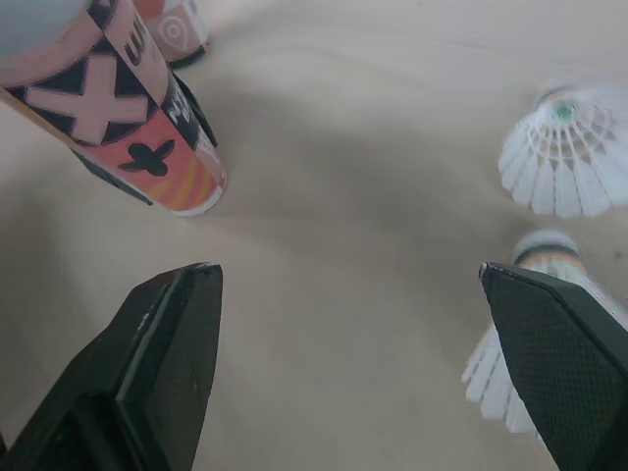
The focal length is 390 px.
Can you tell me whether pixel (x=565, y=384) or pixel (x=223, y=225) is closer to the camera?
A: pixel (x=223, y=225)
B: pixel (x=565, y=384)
B
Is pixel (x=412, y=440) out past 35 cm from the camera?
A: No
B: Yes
A
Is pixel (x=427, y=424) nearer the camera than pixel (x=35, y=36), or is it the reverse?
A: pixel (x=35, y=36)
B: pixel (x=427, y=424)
A
